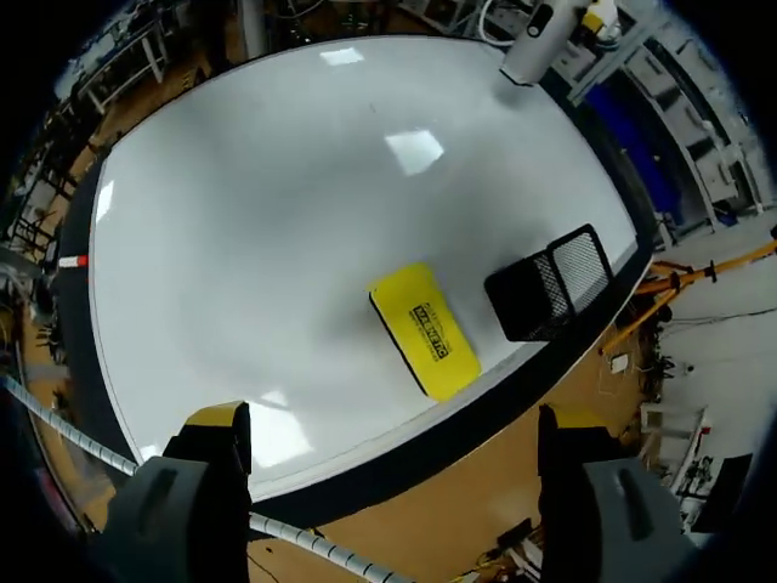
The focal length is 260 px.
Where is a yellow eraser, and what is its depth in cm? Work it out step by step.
Pixel: (408, 300)
Edges: (394, 273), (456, 391)
Span in the image = √((456 − 394)² + (391 − 273)²) = 133 px
Actual span ≈ 10.9 cm
Distance from the camera = focal length × actual span / span in the image = 260 × 10.9 / 133 = 21.3 cm
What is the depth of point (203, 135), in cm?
21.1
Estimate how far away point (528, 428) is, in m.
1.054
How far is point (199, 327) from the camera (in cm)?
18.5
